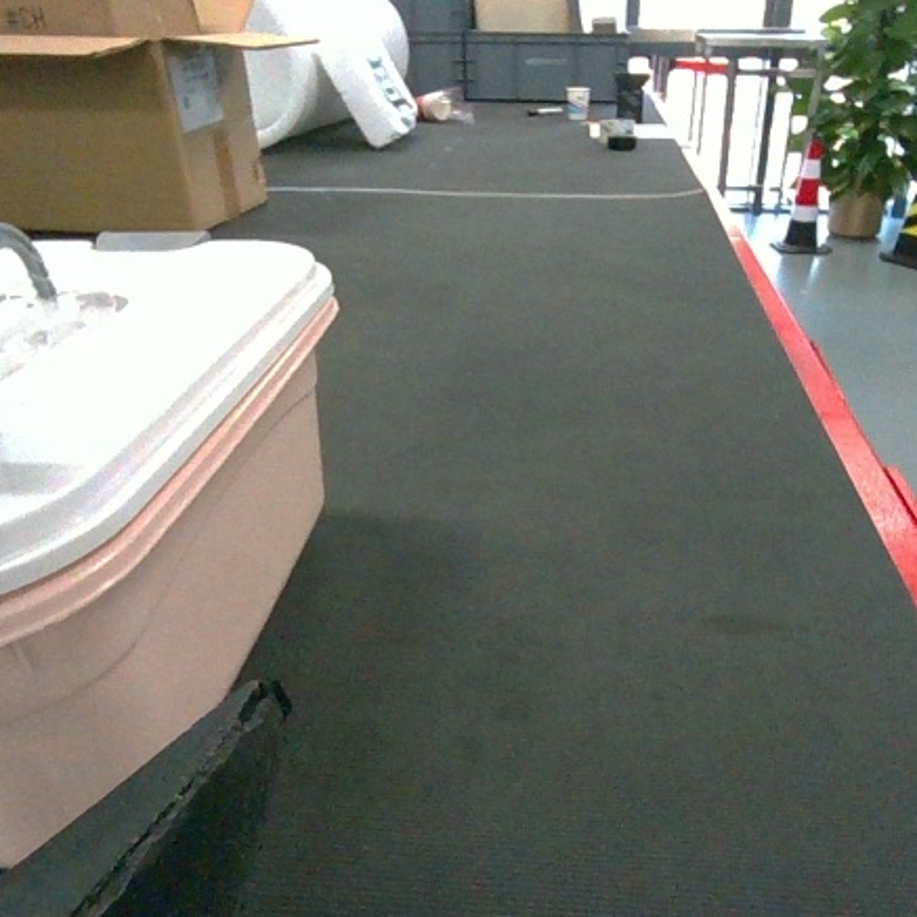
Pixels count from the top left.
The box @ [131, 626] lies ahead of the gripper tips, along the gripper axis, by 0.145 metres.
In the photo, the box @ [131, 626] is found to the left of the gripper.
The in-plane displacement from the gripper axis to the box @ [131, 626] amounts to 0.149 metres to the left and 0.103 metres down.
